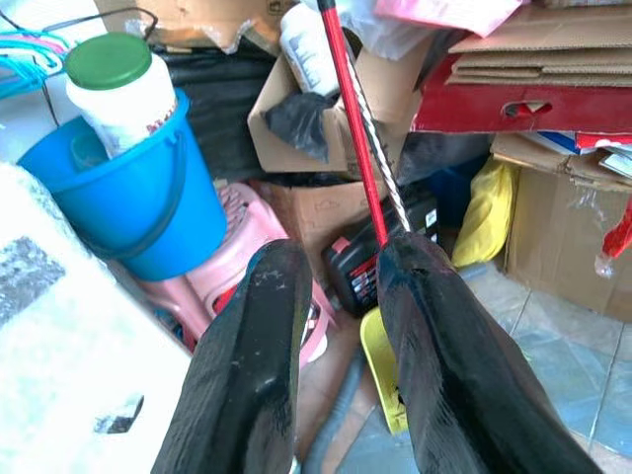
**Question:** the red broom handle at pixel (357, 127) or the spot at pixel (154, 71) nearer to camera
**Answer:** spot at pixel (154, 71)

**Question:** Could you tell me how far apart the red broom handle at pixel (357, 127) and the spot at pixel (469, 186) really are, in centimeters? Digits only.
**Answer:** 43.3

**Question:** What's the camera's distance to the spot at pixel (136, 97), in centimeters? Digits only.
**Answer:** 54.7

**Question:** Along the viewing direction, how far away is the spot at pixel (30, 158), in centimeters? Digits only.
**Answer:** 65.2

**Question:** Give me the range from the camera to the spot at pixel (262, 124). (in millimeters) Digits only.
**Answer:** 833

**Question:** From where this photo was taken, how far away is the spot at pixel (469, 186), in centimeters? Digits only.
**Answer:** 96.1

